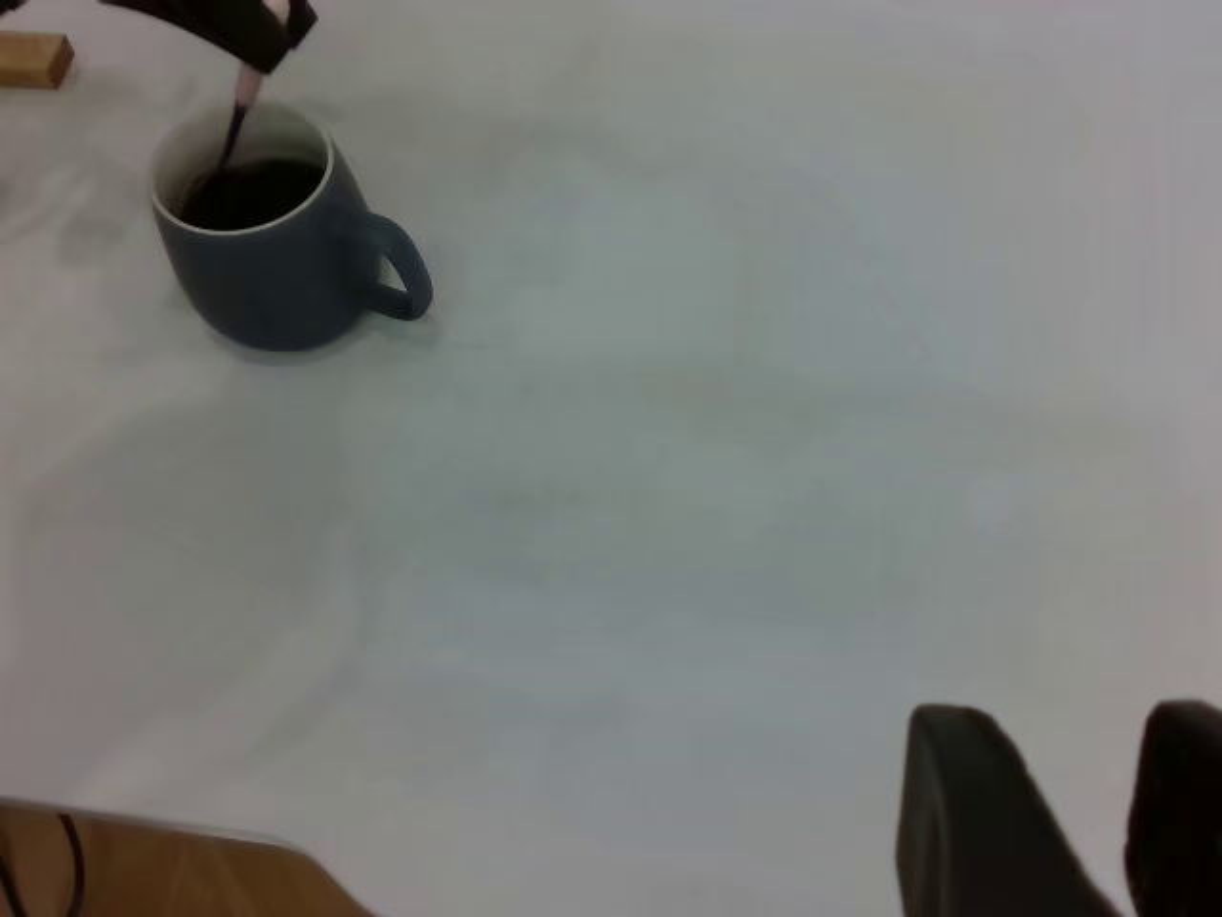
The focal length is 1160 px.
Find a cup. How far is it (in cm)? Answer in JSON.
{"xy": [291, 281], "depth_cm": 53.9}
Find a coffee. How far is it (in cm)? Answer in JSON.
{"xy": [249, 195], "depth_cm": 56.6}
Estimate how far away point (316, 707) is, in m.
0.491
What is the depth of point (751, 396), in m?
0.574
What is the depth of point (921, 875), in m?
0.114
